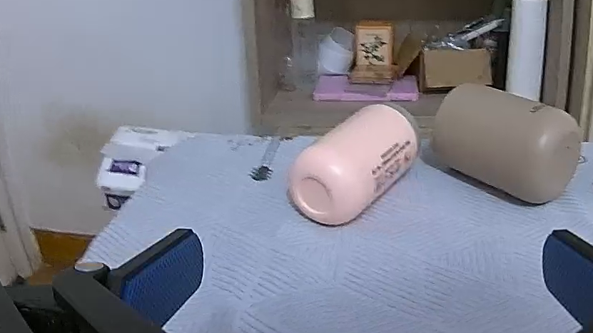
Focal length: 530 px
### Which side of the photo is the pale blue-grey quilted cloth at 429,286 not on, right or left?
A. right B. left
B. left

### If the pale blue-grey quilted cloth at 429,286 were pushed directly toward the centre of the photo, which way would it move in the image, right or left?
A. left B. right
A. left

